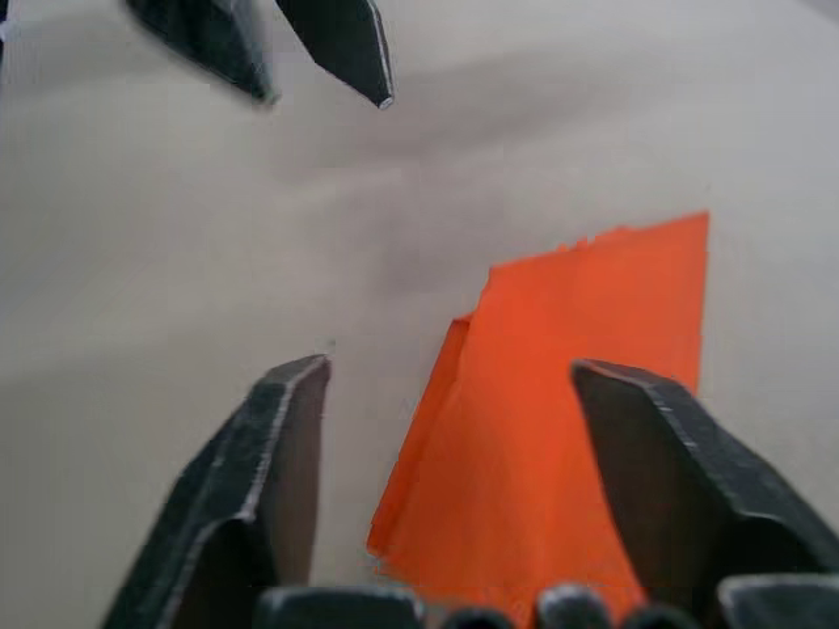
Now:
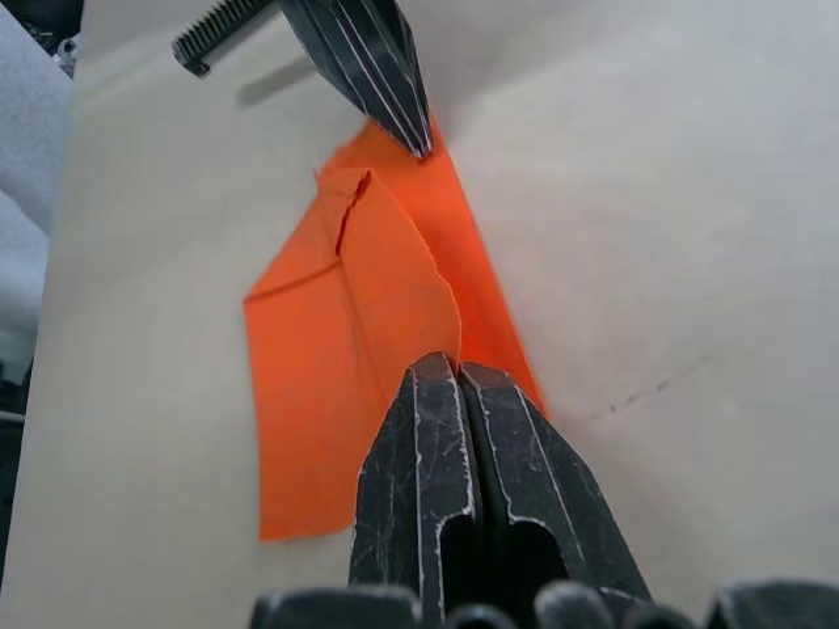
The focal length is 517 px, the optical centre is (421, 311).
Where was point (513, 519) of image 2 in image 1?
on the gripper
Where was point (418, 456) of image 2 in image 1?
on the gripper
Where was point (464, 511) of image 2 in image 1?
on the gripper
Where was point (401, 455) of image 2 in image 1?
on the gripper
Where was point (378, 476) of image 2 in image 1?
on the gripper
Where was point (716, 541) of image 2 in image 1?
out of view
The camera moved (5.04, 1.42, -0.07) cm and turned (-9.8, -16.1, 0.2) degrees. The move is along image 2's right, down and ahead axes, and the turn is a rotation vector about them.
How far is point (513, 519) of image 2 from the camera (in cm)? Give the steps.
In image 1: it moves with the camera, so can't triangulate
Depth ~ 5.8 cm
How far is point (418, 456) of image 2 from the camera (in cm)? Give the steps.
In image 1: it moves with the camera, so can't triangulate
Depth ~ 6.5 cm
